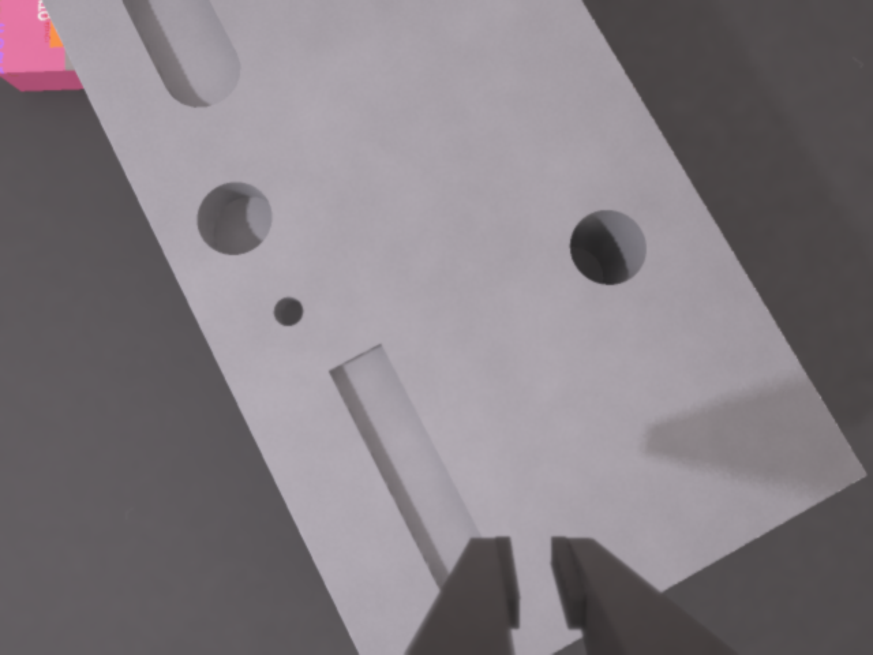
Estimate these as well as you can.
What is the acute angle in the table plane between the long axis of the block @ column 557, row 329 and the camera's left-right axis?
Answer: 62°
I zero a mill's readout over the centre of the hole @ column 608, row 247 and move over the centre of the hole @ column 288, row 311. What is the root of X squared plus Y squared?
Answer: 74 mm
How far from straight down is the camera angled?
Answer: 6°
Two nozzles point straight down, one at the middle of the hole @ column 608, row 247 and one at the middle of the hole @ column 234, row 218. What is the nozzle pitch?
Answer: 85 mm
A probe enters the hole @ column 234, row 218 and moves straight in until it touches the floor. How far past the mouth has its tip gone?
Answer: 10 mm
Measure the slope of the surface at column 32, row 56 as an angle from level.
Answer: 0°
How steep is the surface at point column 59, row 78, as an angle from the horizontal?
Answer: 90°
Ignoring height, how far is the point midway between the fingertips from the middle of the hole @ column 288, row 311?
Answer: 63 mm
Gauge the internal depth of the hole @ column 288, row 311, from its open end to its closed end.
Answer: 7 mm
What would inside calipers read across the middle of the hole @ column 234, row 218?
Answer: 17 mm
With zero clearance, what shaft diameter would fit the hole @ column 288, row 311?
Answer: 7 mm
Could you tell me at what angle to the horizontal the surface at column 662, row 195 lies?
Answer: 0°
